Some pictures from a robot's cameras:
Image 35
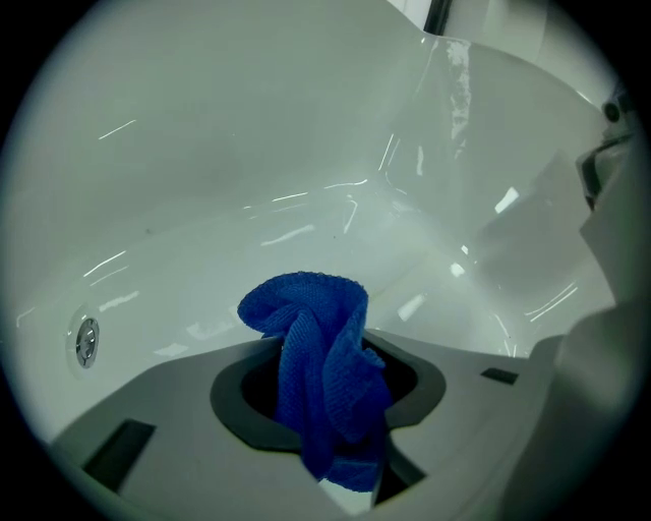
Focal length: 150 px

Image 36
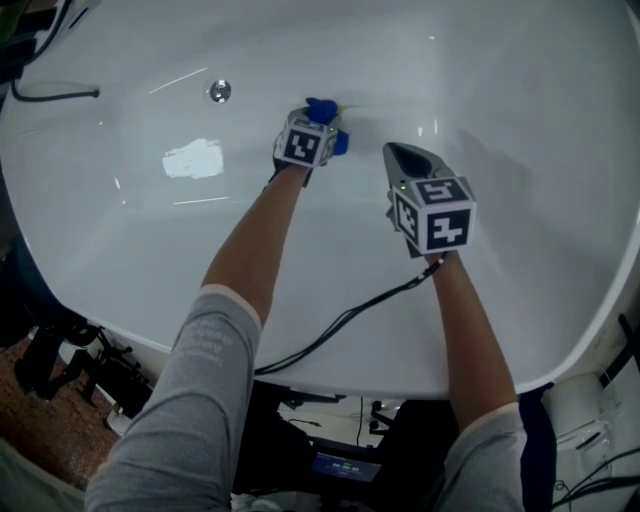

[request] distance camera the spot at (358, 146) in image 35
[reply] 25 cm
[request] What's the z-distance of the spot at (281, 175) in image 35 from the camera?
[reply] 21 cm
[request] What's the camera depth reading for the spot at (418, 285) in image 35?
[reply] 21 cm
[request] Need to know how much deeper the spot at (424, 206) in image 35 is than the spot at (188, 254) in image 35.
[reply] 10 cm
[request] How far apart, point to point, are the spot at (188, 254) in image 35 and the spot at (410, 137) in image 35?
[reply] 42 cm
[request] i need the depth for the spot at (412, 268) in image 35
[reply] 22 cm
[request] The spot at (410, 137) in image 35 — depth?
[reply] 24 cm
